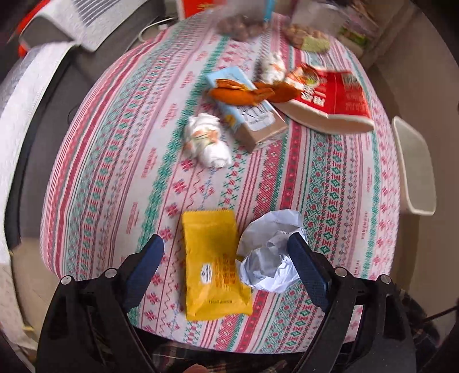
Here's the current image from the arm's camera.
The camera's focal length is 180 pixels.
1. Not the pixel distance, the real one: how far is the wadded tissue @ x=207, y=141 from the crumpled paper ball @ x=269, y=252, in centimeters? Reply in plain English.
The actual distance between the wadded tissue @ x=207, y=141 and the crumpled paper ball @ x=269, y=252 is close to 12.3cm.
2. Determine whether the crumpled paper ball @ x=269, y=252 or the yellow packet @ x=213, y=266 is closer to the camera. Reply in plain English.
Between the crumpled paper ball @ x=269, y=252 and the yellow packet @ x=213, y=266, the one that comes first in depth is the crumpled paper ball.
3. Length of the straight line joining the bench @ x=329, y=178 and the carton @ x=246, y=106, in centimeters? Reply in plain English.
As the crow flies, the bench @ x=329, y=178 to the carton @ x=246, y=106 is 14.3cm.
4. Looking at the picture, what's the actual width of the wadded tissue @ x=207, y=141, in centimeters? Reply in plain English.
For the wadded tissue @ x=207, y=141, the width is 4.1cm.
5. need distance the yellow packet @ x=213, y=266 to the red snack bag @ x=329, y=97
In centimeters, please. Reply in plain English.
The straight-line distance between the yellow packet @ x=213, y=266 and the red snack bag @ x=329, y=97 is 26.1cm.
